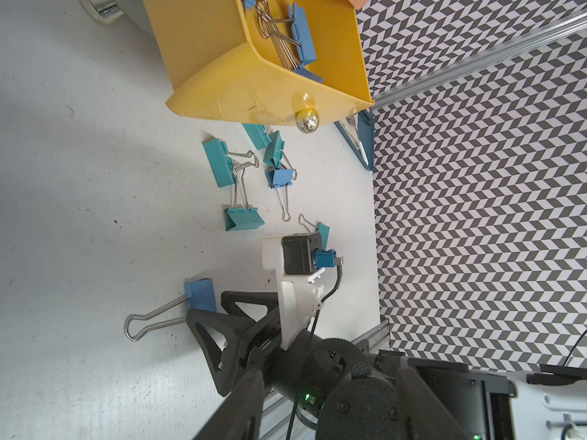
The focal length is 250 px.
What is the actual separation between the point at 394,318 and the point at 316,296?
2.396 feet

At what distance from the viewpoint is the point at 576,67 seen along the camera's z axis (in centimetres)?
59.2

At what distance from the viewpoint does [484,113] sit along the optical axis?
70.5cm

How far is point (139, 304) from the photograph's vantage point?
24.0 centimetres

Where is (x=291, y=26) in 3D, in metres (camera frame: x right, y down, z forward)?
(0.000, -0.209, 0.299)

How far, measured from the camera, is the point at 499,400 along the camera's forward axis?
16.2 centimetres

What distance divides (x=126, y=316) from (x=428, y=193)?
2.722 feet

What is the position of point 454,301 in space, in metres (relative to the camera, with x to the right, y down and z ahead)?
(0.500, 0.237, 0.709)

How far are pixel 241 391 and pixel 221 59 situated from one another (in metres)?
0.153

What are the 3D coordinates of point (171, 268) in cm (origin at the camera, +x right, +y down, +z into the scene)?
(-12.5, 4.9, 26.7)

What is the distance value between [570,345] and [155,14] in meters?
0.969

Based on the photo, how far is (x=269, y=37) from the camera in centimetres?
27.8

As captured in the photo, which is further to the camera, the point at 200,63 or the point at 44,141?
the point at 44,141

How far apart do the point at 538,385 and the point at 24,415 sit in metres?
0.374

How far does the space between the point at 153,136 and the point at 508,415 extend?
0.382m

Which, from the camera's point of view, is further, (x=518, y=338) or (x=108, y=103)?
(x=518, y=338)

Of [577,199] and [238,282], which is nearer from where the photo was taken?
[238,282]

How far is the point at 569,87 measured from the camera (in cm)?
59.7

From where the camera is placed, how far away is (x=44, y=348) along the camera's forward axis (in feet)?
0.620

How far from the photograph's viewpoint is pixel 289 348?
0.202 metres

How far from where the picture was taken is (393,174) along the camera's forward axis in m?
0.849

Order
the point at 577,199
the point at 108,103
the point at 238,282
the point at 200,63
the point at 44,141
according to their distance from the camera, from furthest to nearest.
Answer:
the point at 577,199
the point at 238,282
the point at 108,103
the point at 44,141
the point at 200,63

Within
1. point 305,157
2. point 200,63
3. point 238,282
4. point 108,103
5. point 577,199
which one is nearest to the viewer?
point 200,63
